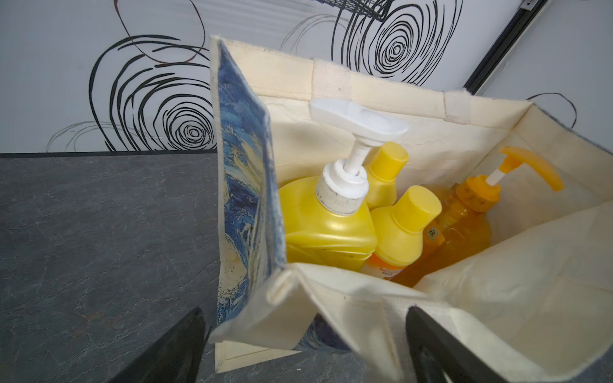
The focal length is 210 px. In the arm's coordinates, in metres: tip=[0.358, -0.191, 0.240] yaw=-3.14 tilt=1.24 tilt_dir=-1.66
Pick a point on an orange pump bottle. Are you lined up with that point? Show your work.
Orange pump bottle: pixel (464, 229)
Where the gripper would land if lowered straight down: (254, 376)
Error right in the image ≈ 0.198 m
Error up in the image ≈ 0.109 m
Image right, in the arm's axes = (cos(yaw), sin(yaw)) = (cos(-3.14), sin(-3.14)) = (-1.000, -0.002)
Image up, in the arm's axes = (-sin(yaw), cos(yaw)) = (0.002, -1.000)
Move = error right × image right + error up × image up = 0.198 × (-1.000, -0.002) + 0.109 × (0.002, -1.000) = (-0.198, -0.109) m
Target = tip + move = (0.358, -0.191) + (-0.198, -0.109) = (0.160, -0.300) m
Length of the move = √((-0.198)² + (-0.109)²) = 0.226 m
Lined up (within 0.02 m)? 0.226 ≥ 0.02, so no
